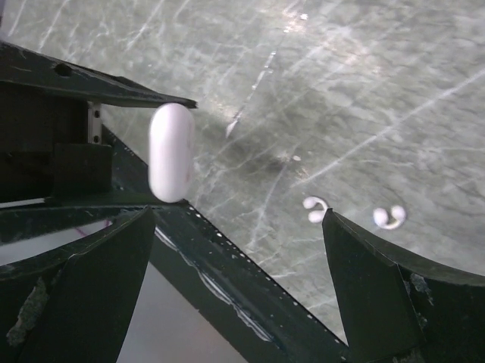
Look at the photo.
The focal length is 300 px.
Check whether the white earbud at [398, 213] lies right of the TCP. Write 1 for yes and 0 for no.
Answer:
1
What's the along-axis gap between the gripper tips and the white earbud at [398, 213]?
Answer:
2.8 in from the fingertips.
